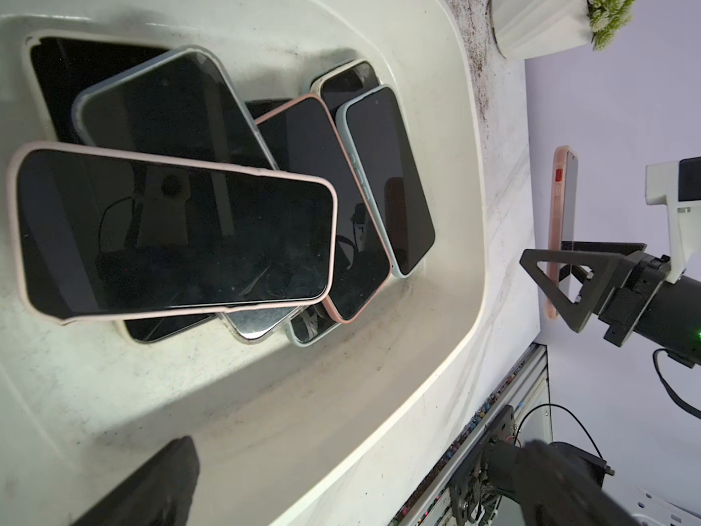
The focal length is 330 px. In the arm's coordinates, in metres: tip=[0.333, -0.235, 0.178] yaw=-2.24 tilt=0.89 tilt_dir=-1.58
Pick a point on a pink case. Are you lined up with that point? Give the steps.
Pink case: at (27, 147)
Spot straight below the gripper: (183, 361)
Offset right in the picture ≈ -0.072 m
Offset up in the picture ≈ 0.100 m
Picture right, in the arm's axes = (cos(yaw), sin(yaw)) = (cos(-2.24), sin(-2.24)) = (-0.620, -0.784)
Picture up, in the arm's axes = (-sin(yaw), cos(yaw)) = (0.784, -0.620)
Move = offset right × picture right + offset up × picture up = -0.072 × (-0.620, -0.784) + 0.100 × (0.784, -0.620) = (0.123, -0.006) m
Goal = tip + move = (0.333, -0.235) + (0.123, -0.006) = (0.456, -0.241) m
Length of the move = √(0.123² + (-0.006)²) = 0.123 m
Lined up (within 0.02 m)? 0.123 ≥ 0.02, so no
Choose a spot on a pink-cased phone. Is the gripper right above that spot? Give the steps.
Pink-cased phone: at (310, 96)
Spot straight below the gripper: (183, 361)
Offset right in the picture ≈ 0.070 m
Offset up in the picture ≈ 0.170 m
Picture right, in the arm's axes = (cos(yaw), sin(yaw)) = (cos(-2.24), sin(-2.24)) = (-0.620, -0.784)
Picture up, in the arm's axes = (-sin(yaw), cos(yaw)) = (0.784, -0.620)
Move = offset right × picture right + offset up × picture up = 0.070 × (-0.620, -0.784) + 0.170 × (0.784, -0.620) = (0.090, -0.160) m
Goal = tip + move = (0.333, -0.235) + (0.090, -0.160) = (0.423, -0.395) m
Length of the move = √(0.090² + (-0.160)²) = 0.184 m
Lined up (within 0.02 m)? 0.184 ≥ 0.02, so no
